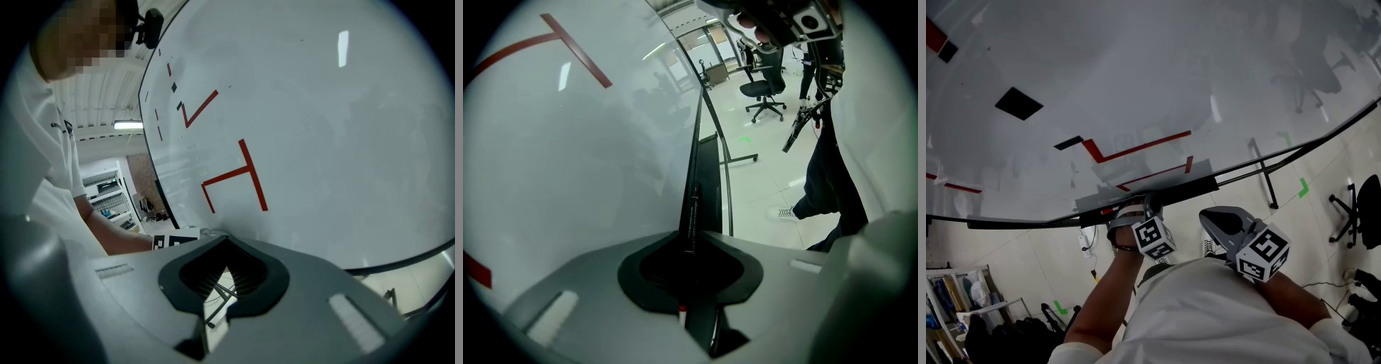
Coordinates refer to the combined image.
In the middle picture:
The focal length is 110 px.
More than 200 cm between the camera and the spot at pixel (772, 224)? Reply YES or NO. NO
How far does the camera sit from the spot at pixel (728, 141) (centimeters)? The spot at pixel (728, 141) sits about 142.6 cm away.
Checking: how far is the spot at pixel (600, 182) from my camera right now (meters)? About 0.055 m.
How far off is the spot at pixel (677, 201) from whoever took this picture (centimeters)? Around 12.4 cm.
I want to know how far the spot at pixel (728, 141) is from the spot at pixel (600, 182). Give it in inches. Estimated: 62.6 in.
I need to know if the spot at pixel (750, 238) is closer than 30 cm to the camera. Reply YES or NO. NO
